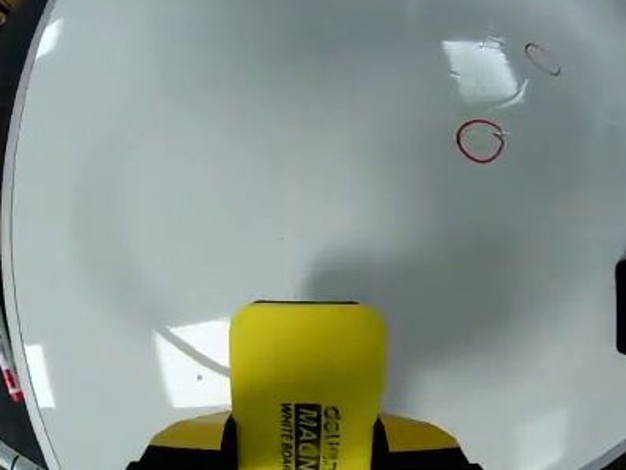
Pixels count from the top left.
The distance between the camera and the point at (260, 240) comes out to eighteen centimetres.
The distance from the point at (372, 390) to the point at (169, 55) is twenty-four centimetres.
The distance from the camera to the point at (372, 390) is nine centimetres.
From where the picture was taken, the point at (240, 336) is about nine centimetres away.
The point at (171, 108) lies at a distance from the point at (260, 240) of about eleven centimetres.
